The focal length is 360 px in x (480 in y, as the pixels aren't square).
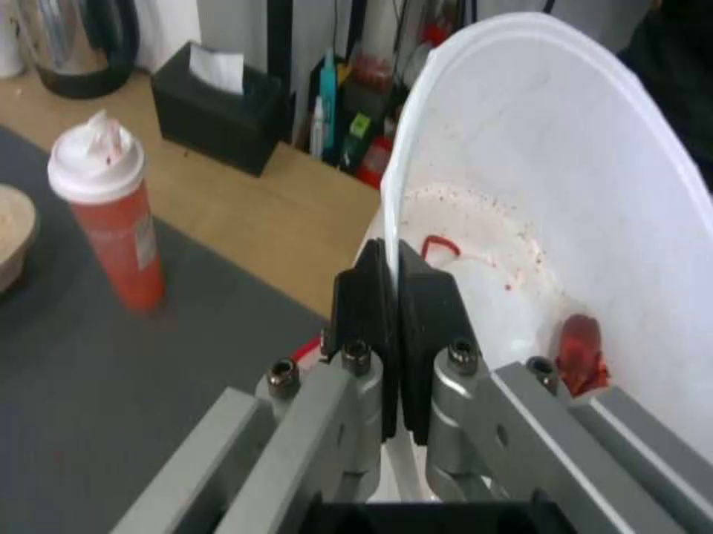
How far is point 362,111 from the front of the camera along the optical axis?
3.727 feet

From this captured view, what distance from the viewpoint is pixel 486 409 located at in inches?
3.08

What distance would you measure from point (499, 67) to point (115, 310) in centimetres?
53.8

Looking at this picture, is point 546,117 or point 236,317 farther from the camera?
point 236,317

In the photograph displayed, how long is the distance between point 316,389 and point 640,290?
210 mm

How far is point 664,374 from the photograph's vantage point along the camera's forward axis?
0.192m

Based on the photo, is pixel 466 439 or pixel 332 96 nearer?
pixel 466 439

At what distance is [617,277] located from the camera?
210 mm

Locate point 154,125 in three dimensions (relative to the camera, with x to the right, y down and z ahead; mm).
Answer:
(-398, -206, 701)

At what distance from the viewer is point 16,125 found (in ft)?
2.079

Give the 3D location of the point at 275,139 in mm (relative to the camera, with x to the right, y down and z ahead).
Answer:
(-165, -189, 715)

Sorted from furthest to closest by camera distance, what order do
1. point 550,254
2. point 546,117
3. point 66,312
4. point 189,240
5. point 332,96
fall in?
point 332,96, point 189,240, point 66,312, point 550,254, point 546,117

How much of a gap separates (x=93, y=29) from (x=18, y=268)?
36.6 centimetres

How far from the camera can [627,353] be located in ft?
0.671

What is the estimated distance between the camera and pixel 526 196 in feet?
0.725

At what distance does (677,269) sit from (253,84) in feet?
2.133

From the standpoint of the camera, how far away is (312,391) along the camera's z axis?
76 mm

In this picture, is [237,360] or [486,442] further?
[237,360]

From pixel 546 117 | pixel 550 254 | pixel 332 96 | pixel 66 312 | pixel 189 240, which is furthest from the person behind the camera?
pixel 332 96

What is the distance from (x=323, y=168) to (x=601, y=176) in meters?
0.580

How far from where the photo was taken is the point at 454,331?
0.314ft

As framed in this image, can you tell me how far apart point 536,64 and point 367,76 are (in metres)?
1.003

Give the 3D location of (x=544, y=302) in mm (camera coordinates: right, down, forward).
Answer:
(116, 17, 224)
